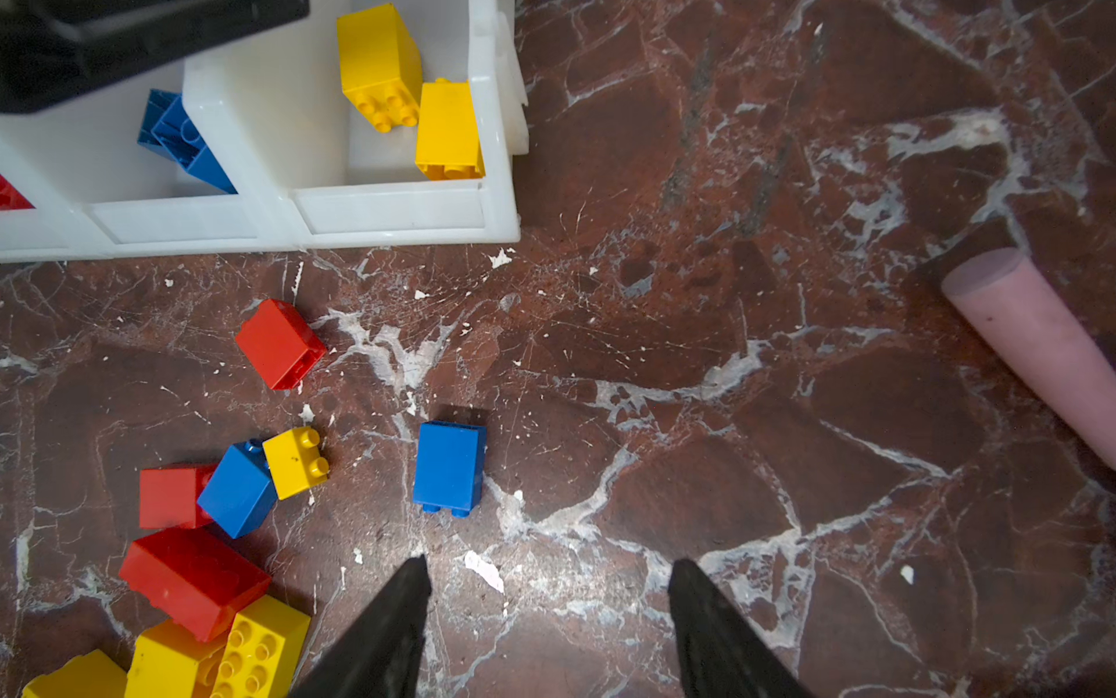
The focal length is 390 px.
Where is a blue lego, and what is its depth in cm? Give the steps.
Pixel: (451, 444)
Endpoints: (416, 465), (482, 473)
Apparent span = √((482 - 416)² + (473 - 465)²) = 66 px
True span ≈ 3.4 cm
Distance from the camera = focal length · true span / apparent span = 390 · 3.4 / 66 = 20.1 cm
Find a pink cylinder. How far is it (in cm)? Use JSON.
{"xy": [997, 289], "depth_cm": 15.3}
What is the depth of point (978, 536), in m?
0.178
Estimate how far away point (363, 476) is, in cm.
22.6
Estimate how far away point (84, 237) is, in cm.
21.4
